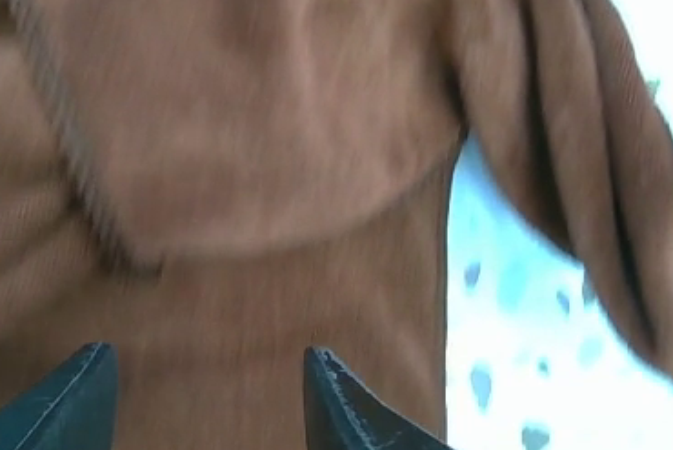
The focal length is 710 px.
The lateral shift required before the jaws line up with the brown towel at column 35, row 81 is 4 centimetres to the left.
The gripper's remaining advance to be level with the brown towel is 7 centimetres.
